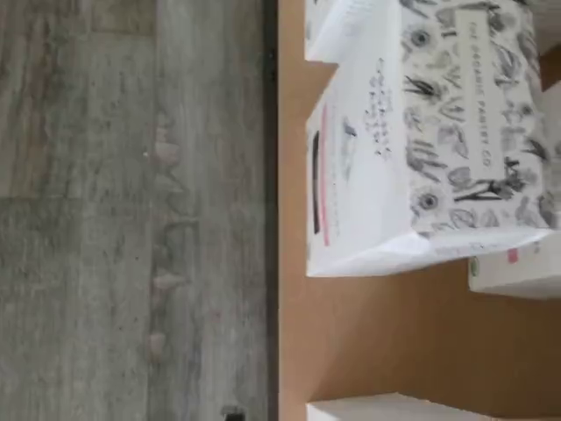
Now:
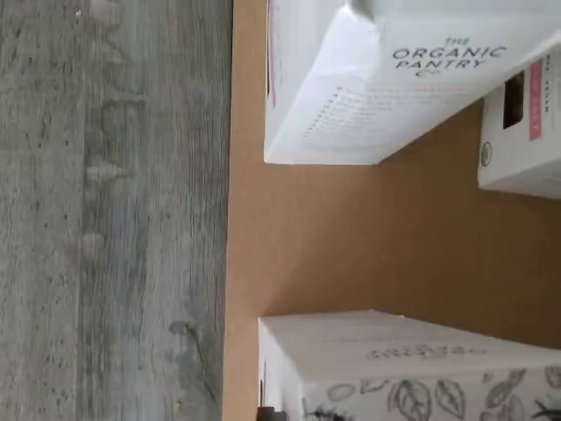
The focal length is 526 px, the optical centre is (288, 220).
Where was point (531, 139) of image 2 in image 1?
[511, 261]
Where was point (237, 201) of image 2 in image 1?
[287, 308]
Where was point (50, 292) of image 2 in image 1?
[123, 384]
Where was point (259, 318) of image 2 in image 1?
[307, 403]
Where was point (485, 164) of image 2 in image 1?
[474, 274]
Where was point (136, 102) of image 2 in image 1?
[192, 222]
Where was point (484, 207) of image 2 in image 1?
[475, 307]
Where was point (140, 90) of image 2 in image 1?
[195, 213]
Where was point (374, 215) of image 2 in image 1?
[392, 316]
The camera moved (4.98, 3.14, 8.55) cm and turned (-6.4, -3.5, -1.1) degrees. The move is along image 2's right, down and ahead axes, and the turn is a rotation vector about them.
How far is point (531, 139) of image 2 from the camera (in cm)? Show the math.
In image 1: (511, 261)
Lens distortion: small
With the camera's turn undone = (511, 261) rotated by (6.4, 3.5, 1.1) degrees = (549, 207)
Parallax in y = 207 - 139 = 68 px
Pixels from centre = 207 - 220 = -13 px
Depth = (focal length × move down - pixels from centre × move ahead) / parallax = (526 × 3.14 - (-13) × 8.55) / 68 = (1651.64 - (-111.15)) / 68 = 1762.79 / 68 = 25.9 cm
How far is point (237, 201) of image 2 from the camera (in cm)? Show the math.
In image 1: (287, 308)
Lens distortion: small
With the camera's turn undone = (287, 308) rotated by (6.4, 3.5, 1.1) degrees = (318, 249)
Parallax in x = 318 - 237 = 81 px
Pixels from centre = 318 - 288 = 30 px
Depth = (focal length × move right - pixels from centre × move ahead) / parallax = (526 × 4.98 - 30 × 8.55) / 81 = (2619.48 - 256.5) / 81 = 2362.98 / 81 = 29.2 cm
